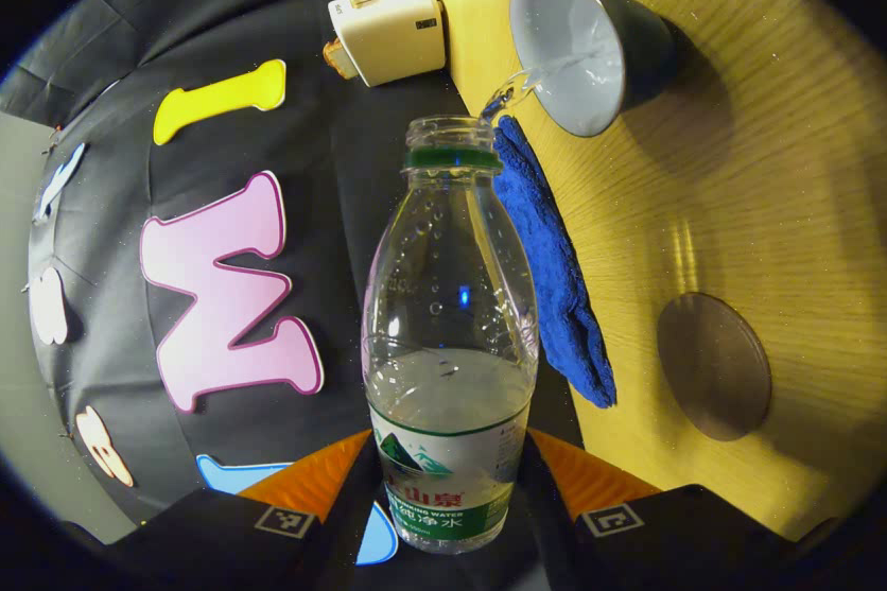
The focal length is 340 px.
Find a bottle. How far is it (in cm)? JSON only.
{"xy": [451, 312], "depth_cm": 9.5}
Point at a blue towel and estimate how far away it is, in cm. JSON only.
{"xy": [569, 328], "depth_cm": 31.6}
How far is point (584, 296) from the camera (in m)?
0.299
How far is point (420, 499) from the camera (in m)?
0.104
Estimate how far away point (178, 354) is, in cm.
40.1
